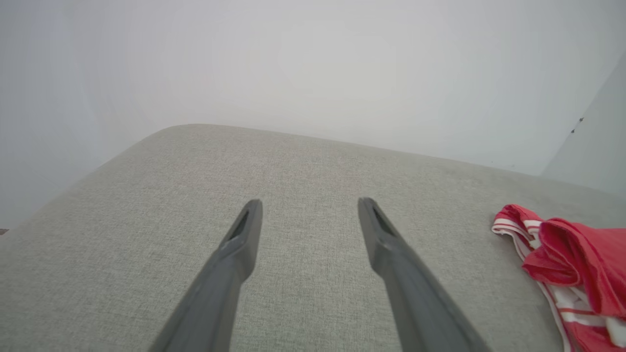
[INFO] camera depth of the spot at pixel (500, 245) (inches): 11
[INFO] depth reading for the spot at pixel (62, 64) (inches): 23
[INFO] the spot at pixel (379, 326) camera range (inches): 8
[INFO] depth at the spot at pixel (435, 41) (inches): 22
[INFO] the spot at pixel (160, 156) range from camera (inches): 15
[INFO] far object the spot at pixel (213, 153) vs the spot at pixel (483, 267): spot at pixel (213, 153)
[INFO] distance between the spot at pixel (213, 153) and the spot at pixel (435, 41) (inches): 21
